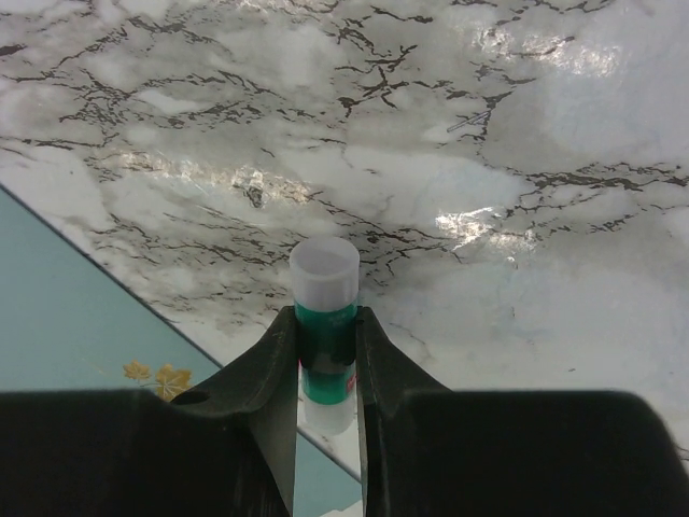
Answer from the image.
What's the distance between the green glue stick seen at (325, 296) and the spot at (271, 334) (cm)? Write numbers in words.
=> Two centimetres
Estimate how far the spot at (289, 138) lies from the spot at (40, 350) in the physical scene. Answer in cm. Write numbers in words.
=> Fifteen centimetres
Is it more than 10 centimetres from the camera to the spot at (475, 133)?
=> Yes
